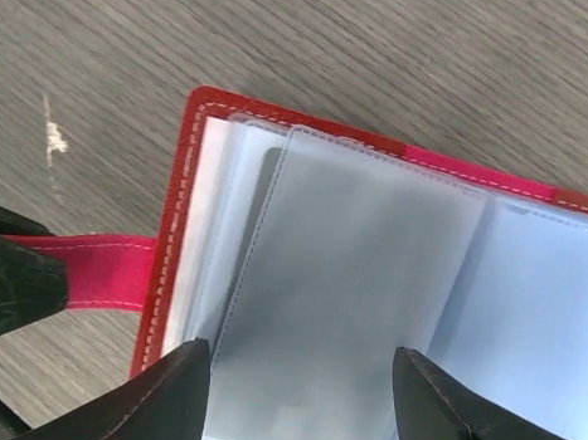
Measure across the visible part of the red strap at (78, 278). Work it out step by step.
Real span ≈ 1.8 cm
Edge pixels: (77, 308), (80, 235)
Span in the image = √((80 - 77)² + (308 - 235)²) = 73 px
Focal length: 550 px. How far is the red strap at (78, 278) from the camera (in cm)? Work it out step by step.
Depth = focal length × real span / span in the image = 550 × 1.8 / 73 = 13.6 cm
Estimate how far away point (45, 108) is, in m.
0.183
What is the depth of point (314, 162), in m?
0.140
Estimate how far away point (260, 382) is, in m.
0.155
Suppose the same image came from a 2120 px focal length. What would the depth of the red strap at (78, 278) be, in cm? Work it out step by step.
Depth = focal length × real span / span in the image = 2120 × 1.8 / 73 = 52.3 cm
